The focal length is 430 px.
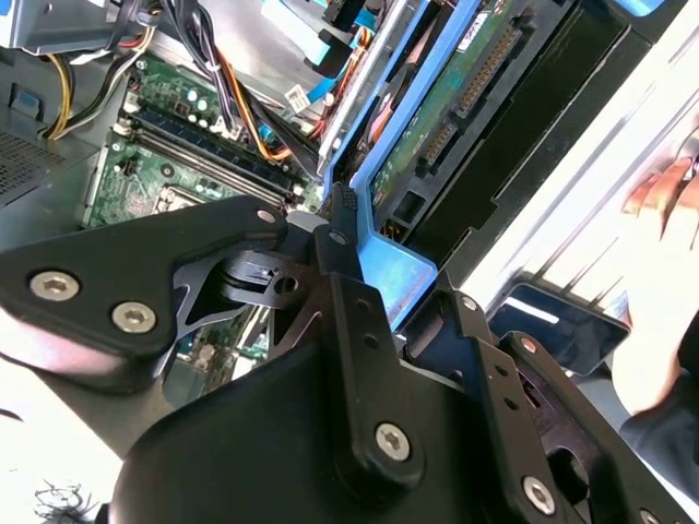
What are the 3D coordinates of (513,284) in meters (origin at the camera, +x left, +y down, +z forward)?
(-0.170, 0.026, 0.443)

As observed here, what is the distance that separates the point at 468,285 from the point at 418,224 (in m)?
0.34

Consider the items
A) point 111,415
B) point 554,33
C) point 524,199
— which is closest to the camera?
point 111,415

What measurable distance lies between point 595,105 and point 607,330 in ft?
1.19

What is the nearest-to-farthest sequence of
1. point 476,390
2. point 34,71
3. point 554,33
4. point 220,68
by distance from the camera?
point 476,390 → point 554,33 → point 220,68 → point 34,71

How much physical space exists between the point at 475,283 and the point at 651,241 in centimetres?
16.2

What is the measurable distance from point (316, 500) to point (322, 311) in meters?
0.04

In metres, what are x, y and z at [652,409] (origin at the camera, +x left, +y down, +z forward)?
(-0.388, 0.192, 0.545)

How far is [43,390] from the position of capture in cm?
6.1

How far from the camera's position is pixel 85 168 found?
1.174ft

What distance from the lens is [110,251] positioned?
0.08 m

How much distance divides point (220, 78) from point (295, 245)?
0.708 ft

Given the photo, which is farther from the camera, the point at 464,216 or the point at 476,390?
the point at 464,216

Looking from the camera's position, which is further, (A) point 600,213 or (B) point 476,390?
(A) point 600,213

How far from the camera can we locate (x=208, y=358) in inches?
17.43

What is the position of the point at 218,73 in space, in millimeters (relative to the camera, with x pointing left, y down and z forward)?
(84, -121, 280)

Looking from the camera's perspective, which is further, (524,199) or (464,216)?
(524,199)

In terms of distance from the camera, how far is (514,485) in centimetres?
6.6

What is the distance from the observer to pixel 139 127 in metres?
0.34

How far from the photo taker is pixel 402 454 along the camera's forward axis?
0.205 ft

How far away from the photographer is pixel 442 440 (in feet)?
0.25

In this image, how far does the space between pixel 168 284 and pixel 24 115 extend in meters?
0.38

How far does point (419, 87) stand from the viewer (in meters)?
0.14
